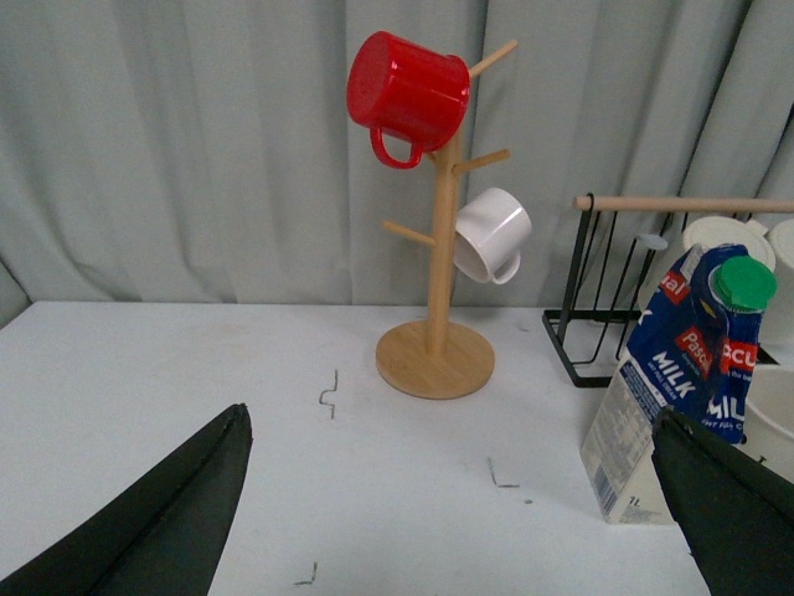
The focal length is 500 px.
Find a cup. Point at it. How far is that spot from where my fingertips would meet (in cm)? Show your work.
Where the fingertips would meet: at (440, 410), depth ≈ 10.2 cm
Cup: at (494, 224), depth ≈ 46.0 cm
Forward = object depth - fingertip depth = 46.0 - 10.2 = 35.8 cm
Right of the fingertips ≈ 8.1 cm
Down from the fingertips ≈ -9.7 cm
Straight-line distance = √(forward² + right² + down²) = √(35.8² + 8.1² + (-9.7)²) = 38.0 cm
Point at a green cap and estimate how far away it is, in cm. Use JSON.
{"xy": [746, 284], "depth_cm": 27.4}
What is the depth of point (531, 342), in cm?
57.3
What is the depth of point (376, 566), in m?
0.343
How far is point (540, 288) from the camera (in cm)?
61.6
